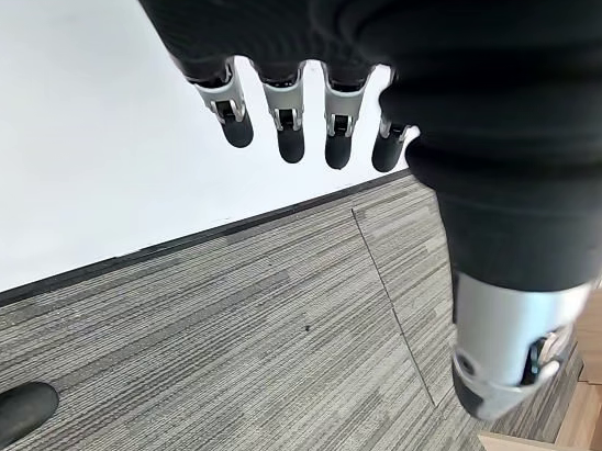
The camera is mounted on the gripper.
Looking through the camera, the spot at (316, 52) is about 8 cm away.
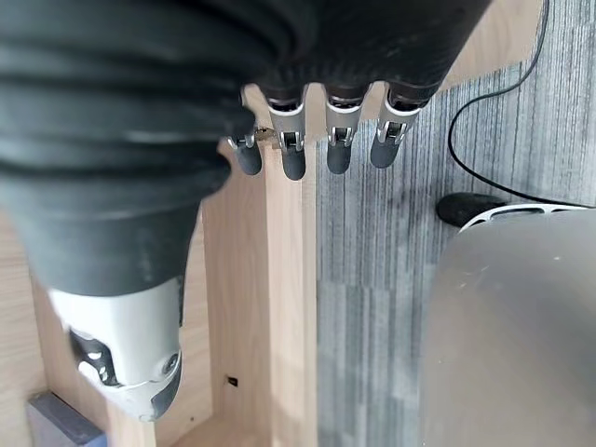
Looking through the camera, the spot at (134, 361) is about 6 cm away.
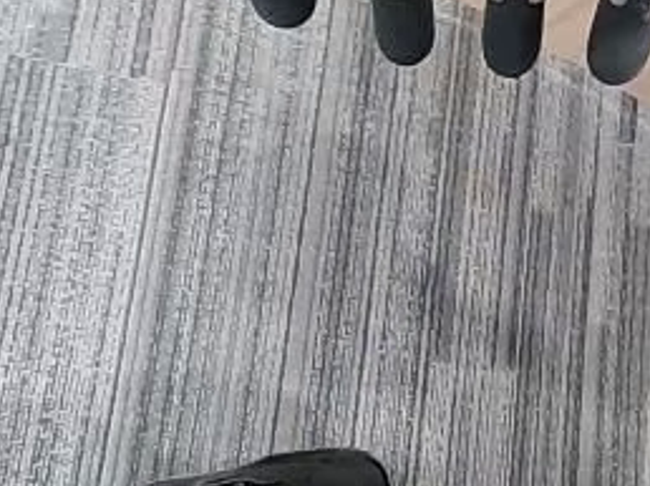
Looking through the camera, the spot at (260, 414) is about 60 cm away.
